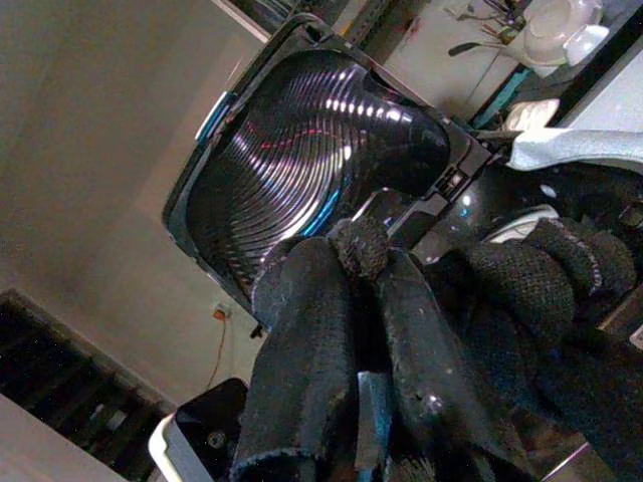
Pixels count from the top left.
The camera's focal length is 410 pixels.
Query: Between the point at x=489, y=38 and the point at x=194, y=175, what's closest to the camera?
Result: The point at x=194, y=175
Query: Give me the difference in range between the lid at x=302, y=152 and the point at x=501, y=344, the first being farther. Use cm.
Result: 56.7 centimeters
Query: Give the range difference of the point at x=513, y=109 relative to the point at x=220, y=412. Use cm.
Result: 82.3 centimeters
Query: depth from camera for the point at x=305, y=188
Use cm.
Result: 66.9 centimeters
